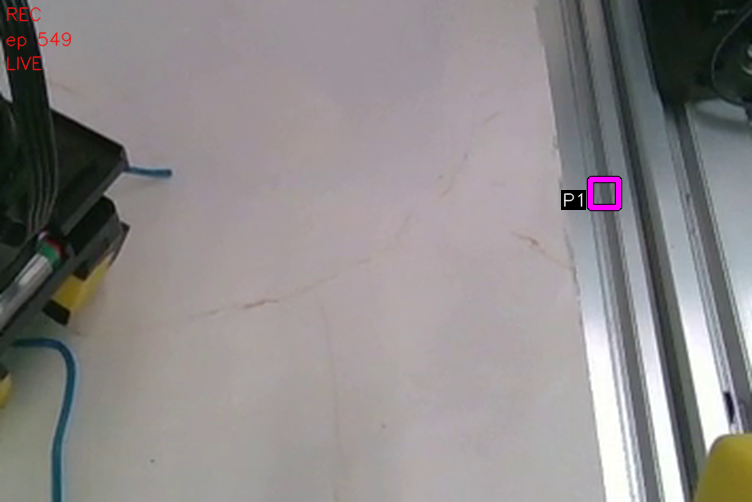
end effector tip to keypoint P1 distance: 263 mm
